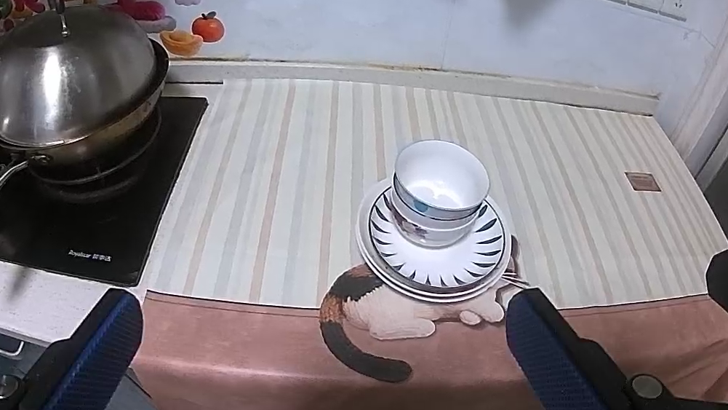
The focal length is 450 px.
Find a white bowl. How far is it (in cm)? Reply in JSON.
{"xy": [441, 180], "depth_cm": 56.3}
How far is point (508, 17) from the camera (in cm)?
74.0
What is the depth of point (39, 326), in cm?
45.8
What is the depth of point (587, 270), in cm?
55.1
